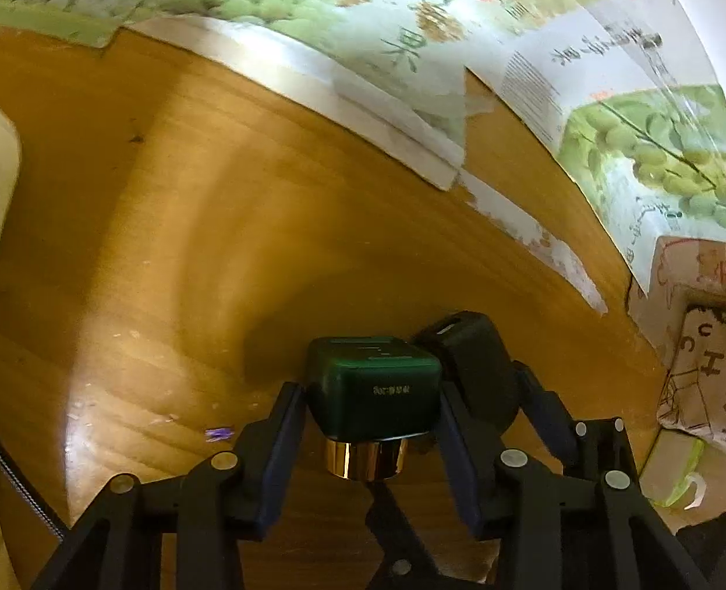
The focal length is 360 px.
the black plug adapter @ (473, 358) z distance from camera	0.129 meters
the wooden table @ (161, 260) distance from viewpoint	0.104 meters
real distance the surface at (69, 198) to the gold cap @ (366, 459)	0.131 meters
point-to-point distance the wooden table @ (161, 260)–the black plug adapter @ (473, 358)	0.116 meters
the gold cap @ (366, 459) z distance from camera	0.103 meters
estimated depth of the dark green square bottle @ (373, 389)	0.097 meters
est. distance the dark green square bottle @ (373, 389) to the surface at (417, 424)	0.020 meters
